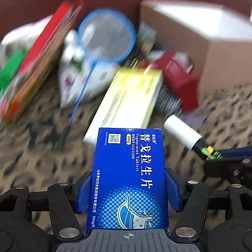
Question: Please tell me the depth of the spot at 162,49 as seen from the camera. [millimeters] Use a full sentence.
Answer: Relative to the camera, the spot at 162,49 sits at a depth of 415 mm.

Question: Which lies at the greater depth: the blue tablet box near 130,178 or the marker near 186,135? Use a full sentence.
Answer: Of the two, the blue tablet box near 130,178 and the marker near 186,135, the farther is the marker.

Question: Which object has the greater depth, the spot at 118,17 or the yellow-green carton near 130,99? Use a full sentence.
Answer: From the camera's viewpoint, the farther of the spot at 118,17 and the yellow-green carton near 130,99 is the spot at 118,17.

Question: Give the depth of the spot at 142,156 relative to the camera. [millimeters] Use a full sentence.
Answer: From the lens, the spot at 142,156 is about 151 mm away.

